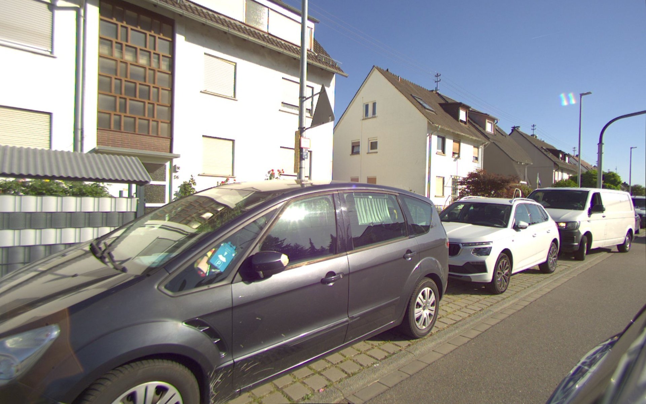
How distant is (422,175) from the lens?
70.2 feet

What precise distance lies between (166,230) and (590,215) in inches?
409

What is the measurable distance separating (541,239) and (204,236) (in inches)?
248

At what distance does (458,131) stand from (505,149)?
378 inches

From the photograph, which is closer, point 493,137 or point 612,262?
point 612,262

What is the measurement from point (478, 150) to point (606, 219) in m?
18.0

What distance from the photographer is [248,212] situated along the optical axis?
2307 mm

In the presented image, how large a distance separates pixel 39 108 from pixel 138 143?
2379 millimetres

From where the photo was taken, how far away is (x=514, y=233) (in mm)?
5710

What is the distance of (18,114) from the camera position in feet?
27.6

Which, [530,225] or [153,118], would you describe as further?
[153,118]

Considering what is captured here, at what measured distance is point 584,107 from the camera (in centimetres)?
2256

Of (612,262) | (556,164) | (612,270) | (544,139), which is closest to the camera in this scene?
(612,270)

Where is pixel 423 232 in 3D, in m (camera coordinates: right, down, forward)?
(1.15, 0.36, 3.67)

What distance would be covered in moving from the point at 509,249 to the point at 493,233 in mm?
609

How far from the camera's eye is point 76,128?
9.11 metres

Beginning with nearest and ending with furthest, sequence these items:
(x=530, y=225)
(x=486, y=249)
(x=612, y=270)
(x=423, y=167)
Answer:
(x=486, y=249) → (x=530, y=225) → (x=612, y=270) → (x=423, y=167)

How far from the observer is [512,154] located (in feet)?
100

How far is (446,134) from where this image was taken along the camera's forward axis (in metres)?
22.8

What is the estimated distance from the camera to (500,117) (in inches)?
1164

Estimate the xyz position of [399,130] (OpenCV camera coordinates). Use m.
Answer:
(5.50, -4.43, 22.75)

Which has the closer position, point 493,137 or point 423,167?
point 423,167

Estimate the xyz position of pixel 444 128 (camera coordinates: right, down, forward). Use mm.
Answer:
(8473, -4483, 22419)
